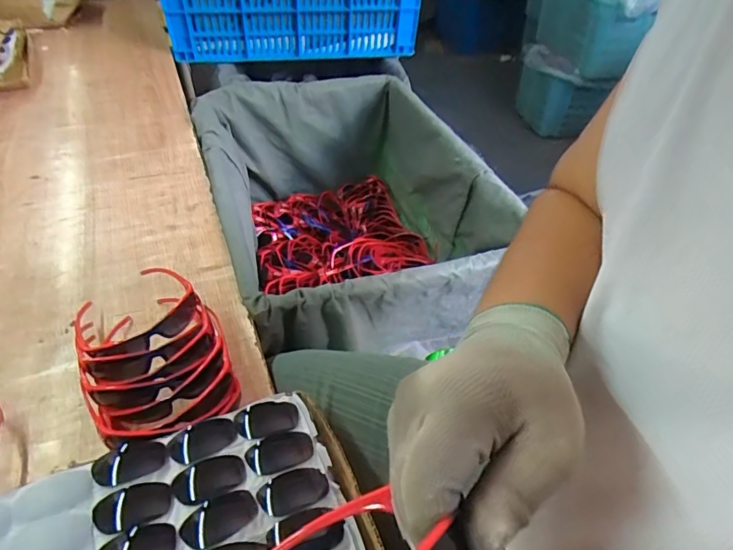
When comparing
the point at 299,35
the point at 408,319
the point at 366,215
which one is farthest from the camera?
the point at 299,35

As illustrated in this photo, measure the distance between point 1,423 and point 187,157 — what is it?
0.568 meters

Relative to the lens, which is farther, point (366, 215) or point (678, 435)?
point (366, 215)

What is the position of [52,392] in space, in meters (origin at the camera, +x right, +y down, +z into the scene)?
(-0.341, 0.128, 0.516)

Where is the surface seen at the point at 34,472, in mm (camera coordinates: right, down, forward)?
(-316, 188, 453)

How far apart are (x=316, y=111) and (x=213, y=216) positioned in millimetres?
546

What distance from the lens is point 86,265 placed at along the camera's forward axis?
663 millimetres

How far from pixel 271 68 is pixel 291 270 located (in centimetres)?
56.8

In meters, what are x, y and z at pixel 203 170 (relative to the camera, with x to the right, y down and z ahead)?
(-0.298, -0.191, 0.869)

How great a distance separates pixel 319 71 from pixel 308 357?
1.068 metres

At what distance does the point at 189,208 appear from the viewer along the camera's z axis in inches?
30.38

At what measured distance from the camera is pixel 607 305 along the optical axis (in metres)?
0.274

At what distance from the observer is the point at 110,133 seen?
0.899m

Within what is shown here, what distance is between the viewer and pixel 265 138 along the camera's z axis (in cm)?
112.7

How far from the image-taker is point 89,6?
1.194 metres

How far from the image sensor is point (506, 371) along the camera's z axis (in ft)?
0.682

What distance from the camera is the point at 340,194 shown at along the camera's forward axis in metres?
1.295

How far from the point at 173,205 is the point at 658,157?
2.275ft

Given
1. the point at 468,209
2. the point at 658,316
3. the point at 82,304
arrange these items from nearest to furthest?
1. the point at 658,316
2. the point at 82,304
3. the point at 468,209

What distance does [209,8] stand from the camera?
119.5cm

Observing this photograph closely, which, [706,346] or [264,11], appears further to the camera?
[264,11]

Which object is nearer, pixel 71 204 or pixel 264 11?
pixel 71 204

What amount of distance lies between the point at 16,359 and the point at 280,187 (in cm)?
82.1
